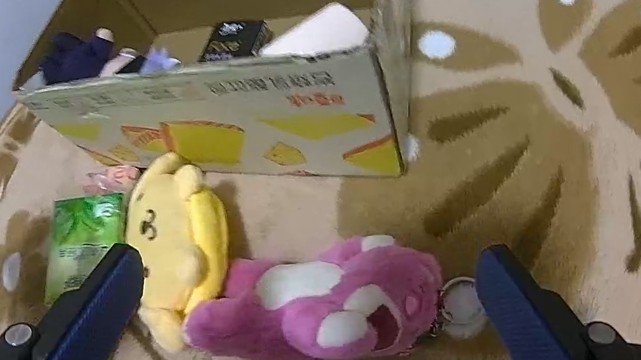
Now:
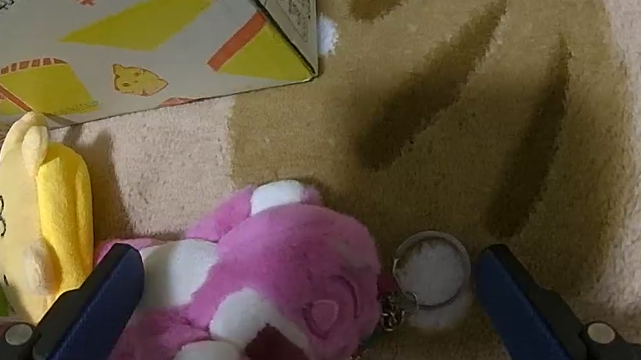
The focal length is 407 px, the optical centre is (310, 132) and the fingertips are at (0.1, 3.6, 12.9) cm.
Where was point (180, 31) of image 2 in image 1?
[340, 134]
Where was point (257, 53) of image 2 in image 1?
[376, 155]
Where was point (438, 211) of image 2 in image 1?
[471, 265]
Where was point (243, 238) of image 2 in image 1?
[365, 260]
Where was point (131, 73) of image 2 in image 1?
[286, 149]
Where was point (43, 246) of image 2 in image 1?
[196, 251]
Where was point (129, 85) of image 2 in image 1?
[276, 156]
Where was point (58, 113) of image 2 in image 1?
[195, 160]
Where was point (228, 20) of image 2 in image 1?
[372, 134]
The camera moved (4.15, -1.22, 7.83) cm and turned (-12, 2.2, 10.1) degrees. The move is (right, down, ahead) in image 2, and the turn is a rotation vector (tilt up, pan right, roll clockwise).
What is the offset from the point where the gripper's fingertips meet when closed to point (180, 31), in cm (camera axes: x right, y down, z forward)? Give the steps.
In image 1: (340, 134)
Lens distortion: small
With the camera's turn undone = (340, 134) rotated by (12, -2.2, -10.1) degrees = (317, 44)
Parallax in x = 317 - 180 = 137 px
Pixels from centre = 317 - 310 = 7 px
Depth = (focal length · move right - pixels from centre · move ahead) / parallax = (407 · 4.15 - 7 · 7.83) / 137 = (1689.05 - 54.81) / 137 = 1634.24 / 137 = 11.9 cm
Right of the camera ≈ -4.1 cm
Down from the camera ≈ -3.1 cm
Offset = (right, down, depth) - fingertips = (-4.1, -3.1, 11.9) - (0.1, 3.6, 12.9) = (-4.2, -6.7, -1.0) cm
Between the fingers? no
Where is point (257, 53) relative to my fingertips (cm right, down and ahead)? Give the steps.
In image 1: (376, 155)
Lens distortion: small
With the camera's turn undone = (376, 155) rotated by (12, -2.2, -10.1) degrees = (356, 59)
Parallax in x = 356 - 257 = 99 px
Pixels from centre = 356 - 310 = 46 px
Depth = (focal length · move right - pixels from centre · move ahead) / parallax = (407 · 4.15 - 46 · 7.83) / 99 = (1689.05 - 360.18) / 99 = 1328.87 / 99 = 13.4 cm
Right of the camera = (x - centre x) · depth / focal length = (257 - 310) · 13.4 / 407 = -1.7 cm
Down from the camera = (y - centre y) · depth / focal length = (53 - 132) · 13.4 / 407 = -2.6 cm
Offset = (right, down, depth) - fingertips = (-1.7, -2.6, 13.4) - (0.1, 3.6, 12.9) = (-1.8, -6.2, 0.5) cm
Between the fingers? no
